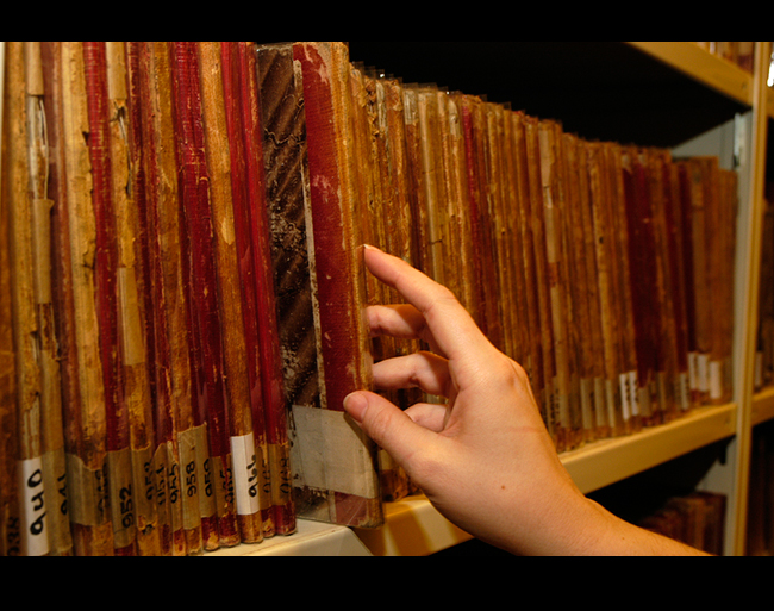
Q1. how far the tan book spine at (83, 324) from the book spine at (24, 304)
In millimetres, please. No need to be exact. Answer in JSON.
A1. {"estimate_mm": 32}

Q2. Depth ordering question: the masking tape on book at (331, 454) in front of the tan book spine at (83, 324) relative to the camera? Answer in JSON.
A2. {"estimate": false}

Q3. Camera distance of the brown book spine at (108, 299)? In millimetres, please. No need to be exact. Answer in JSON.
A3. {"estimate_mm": 423}

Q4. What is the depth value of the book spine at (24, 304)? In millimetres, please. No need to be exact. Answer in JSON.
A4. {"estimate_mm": 400}

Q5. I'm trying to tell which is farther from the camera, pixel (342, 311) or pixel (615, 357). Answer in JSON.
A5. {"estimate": "pixel (615, 357)"}

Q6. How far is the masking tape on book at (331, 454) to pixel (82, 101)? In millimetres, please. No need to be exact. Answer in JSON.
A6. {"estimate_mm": 260}

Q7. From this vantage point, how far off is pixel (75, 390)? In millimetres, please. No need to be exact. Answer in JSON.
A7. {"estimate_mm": 419}

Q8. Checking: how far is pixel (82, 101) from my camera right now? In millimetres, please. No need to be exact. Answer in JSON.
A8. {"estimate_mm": 415}

